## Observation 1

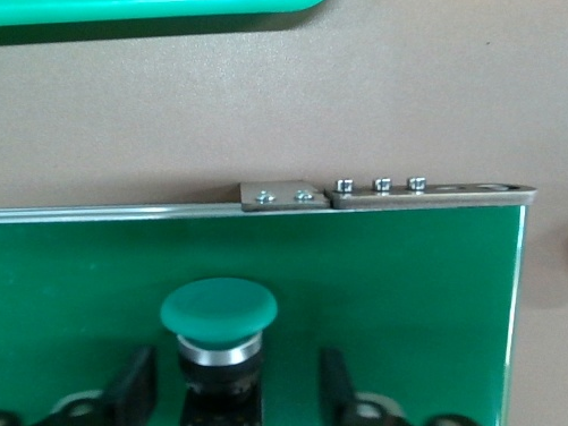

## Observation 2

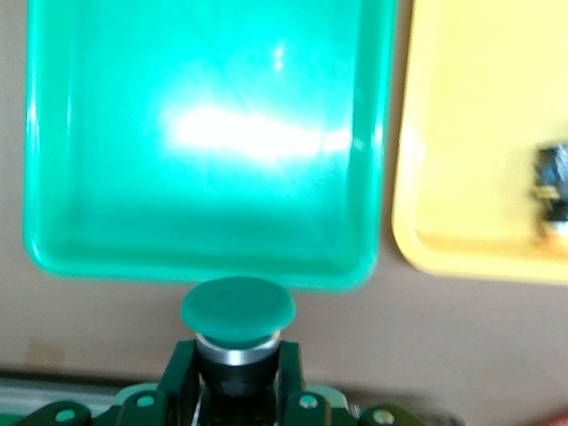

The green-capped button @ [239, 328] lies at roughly 139 mm from the camera.
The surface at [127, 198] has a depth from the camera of 324 mm.
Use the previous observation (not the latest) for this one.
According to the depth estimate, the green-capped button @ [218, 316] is 138 mm from the camera.
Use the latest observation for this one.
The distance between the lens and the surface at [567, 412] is 366 mm.
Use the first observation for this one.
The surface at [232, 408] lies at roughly 138 mm from the camera.
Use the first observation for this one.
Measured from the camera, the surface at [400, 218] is 165 mm away.
